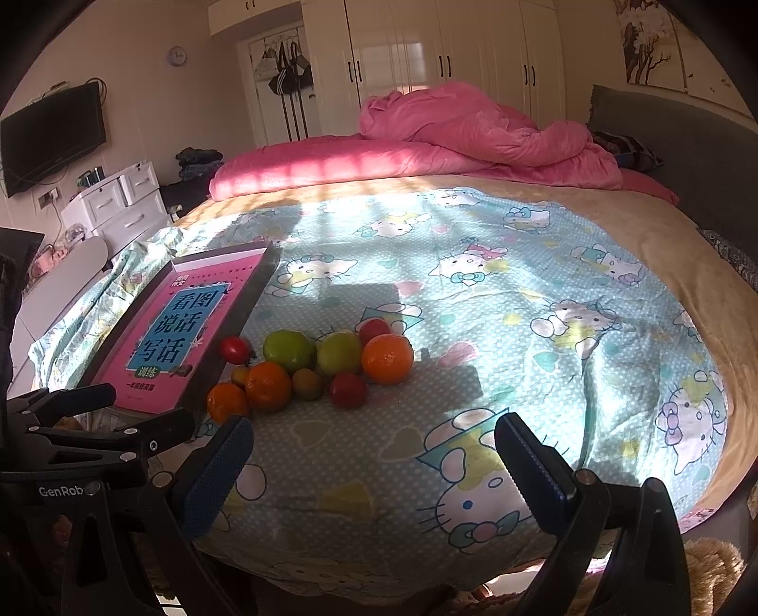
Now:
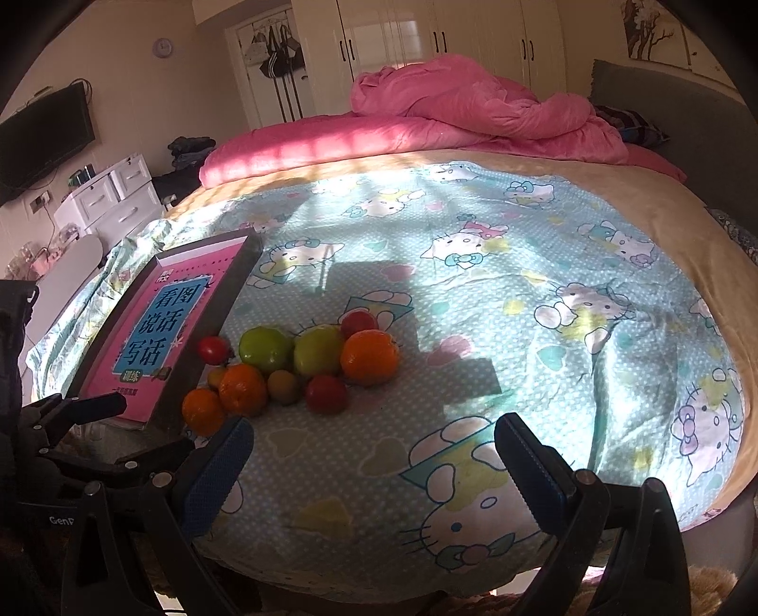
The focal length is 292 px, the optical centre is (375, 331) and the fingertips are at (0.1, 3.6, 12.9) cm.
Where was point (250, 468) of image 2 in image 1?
[274, 457]
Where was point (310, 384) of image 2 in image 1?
[333, 381]
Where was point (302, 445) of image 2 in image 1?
[326, 435]
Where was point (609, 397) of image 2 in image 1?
[598, 394]
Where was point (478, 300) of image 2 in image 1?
[481, 313]
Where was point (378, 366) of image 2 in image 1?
[396, 367]
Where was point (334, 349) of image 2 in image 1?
[355, 352]
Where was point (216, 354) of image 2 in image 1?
[239, 353]
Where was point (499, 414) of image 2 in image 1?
[501, 407]
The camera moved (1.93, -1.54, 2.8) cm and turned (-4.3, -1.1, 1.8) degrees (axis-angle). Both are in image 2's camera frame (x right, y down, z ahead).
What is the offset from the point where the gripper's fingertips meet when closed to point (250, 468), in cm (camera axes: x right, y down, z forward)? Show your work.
Same point in image 1: (274, 457)
Lens distortion: too large to triangulate
Depth ≈ 18.0 cm
Right of the camera ≈ -9.1 cm
Down from the camera ≈ 9.9 cm
Offset = (right, down, depth) - fingertips = (-9.1, 9.9, 18.0) - (0.1, 3.6, 12.9) = (-9.2, 6.3, 5.1) cm
Would the fingertips close on that exact spot? no
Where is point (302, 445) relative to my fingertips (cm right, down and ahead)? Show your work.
Same point in image 1: (326, 435)
Lens distortion: too large to triangulate
Depth ≈ 18.6 cm
Right of the camera ≈ -5.1 cm
Down from the camera ≈ 7.8 cm
Offset = (right, down, depth) - fingertips = (-5.1, 7.8, 18.6) - (0.1, 3.6, 12.9) = (-5.2, 4.2, 5.7) cm
Would the fingertips close on that exact spot? no
